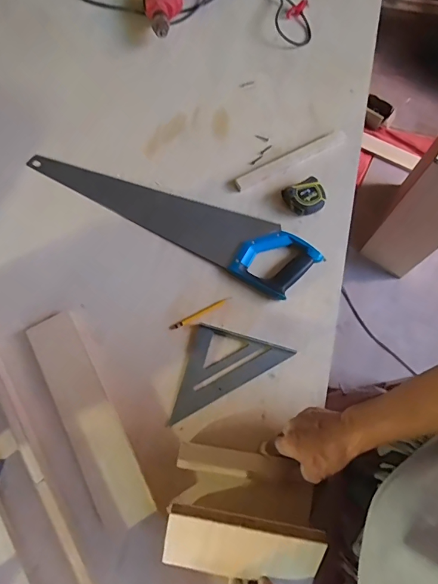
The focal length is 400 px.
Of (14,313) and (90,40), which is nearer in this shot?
(14,313)

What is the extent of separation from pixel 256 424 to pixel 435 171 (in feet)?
2.73

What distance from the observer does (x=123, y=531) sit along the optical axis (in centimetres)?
62.1

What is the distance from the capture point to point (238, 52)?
0.88m

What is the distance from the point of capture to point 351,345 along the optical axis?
1485 millimetres

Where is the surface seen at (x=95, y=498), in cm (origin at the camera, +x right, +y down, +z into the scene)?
(-18.8, 31.4, 63.5)

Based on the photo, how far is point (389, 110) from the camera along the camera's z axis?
5.670ft

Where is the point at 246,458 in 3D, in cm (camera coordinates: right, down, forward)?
(4.4, 26.0, 64.5)

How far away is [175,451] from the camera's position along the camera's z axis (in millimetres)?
667

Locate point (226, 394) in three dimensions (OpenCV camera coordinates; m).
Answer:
(0.013, 0.175, 0.701)

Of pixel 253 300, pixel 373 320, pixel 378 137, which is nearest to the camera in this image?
pixel 253 300

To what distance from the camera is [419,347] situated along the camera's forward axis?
4.774ft

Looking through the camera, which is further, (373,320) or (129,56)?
(373,320)

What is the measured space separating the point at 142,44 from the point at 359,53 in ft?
1.72

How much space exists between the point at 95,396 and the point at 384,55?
5.887ft

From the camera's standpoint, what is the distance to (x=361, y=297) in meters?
1.51

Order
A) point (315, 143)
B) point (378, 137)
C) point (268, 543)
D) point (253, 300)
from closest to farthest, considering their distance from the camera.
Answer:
point (268, 543) → point (253, 300) → point (315, 143) → point (378, 137)

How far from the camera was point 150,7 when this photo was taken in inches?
34.54

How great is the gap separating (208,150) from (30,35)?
0.52 metres

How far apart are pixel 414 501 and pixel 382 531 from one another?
0.04 meters

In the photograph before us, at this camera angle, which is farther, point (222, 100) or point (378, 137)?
point (378, 137)

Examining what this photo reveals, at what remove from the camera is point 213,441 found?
0.68 m

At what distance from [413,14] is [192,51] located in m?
1.84
